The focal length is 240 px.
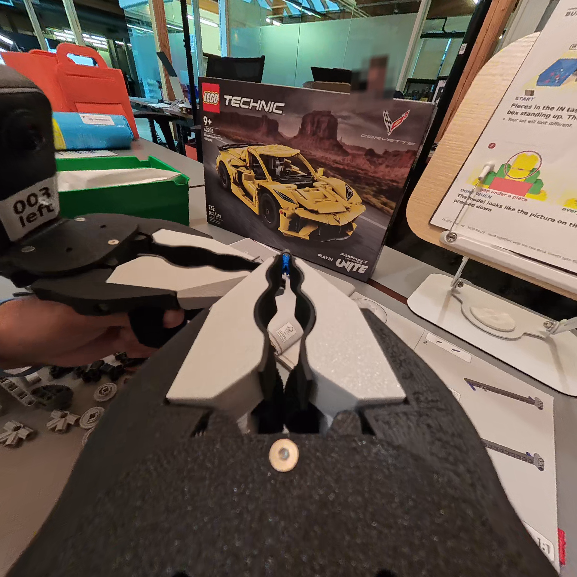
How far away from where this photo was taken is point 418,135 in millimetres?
308

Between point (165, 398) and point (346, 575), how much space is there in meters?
0.052

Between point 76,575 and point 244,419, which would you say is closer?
point 76,575

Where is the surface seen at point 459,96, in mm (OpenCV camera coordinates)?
(1262, -1419, 1785)

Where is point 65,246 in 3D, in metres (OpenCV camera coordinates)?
(-0.137, -0.025, 0.148)

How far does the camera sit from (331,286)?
109 millimetres

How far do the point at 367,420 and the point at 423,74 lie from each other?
22.918ft

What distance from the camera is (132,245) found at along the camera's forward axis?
17.0 centimetres

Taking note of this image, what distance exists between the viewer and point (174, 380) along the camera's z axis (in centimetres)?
6.9

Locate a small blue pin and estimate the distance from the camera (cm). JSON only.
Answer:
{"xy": [285, 262], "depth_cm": 13.9}

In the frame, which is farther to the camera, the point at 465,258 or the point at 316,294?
the point at 465,258

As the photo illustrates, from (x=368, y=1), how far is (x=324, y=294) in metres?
4.990

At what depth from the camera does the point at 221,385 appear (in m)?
0.067

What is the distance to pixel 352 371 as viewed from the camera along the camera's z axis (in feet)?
0.234

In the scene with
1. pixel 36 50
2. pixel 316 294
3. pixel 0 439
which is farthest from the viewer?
pixel 36 50

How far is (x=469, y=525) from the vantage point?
4.1 centimetres

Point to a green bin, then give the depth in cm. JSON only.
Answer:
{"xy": [125, 193], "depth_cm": 41.9}

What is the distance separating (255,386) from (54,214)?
0.632ft

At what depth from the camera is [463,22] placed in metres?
4.444
